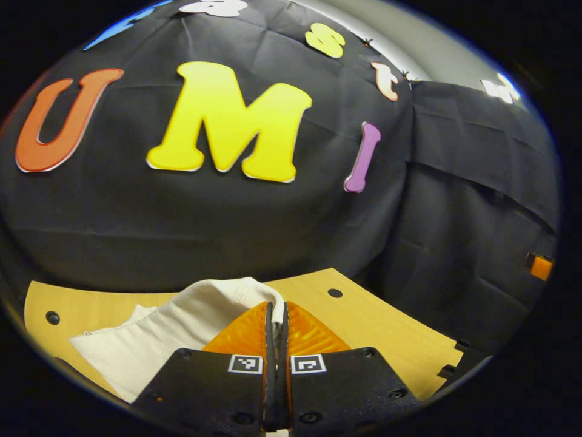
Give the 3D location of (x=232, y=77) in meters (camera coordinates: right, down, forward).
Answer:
(-0.127, -0.370, 0.320)

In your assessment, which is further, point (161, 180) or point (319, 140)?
point (319, 140)

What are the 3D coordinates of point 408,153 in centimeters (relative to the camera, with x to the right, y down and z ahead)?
(56.0, -34.5, 74.6)

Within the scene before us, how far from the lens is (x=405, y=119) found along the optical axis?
2.274 feet

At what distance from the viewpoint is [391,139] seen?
0.694m

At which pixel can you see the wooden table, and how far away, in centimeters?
(390, 334), 40.9 centimeters

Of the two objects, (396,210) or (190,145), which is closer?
(190,145)

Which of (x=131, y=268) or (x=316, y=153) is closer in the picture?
(x=131, y=268)

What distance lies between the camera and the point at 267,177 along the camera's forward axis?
0.470m

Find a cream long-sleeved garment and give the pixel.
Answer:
[159, 334]

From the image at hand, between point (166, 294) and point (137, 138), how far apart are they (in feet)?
1.416

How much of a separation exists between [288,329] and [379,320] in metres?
0.539

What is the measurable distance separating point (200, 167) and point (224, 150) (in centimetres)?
6.8

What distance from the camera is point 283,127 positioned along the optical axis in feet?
1.465

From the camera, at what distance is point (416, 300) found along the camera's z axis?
2.521 ft

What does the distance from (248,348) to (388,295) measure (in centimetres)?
99.4

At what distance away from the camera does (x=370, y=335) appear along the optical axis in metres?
0.399

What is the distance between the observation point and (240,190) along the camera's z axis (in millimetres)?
446

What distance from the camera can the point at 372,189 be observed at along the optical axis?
0.724 m
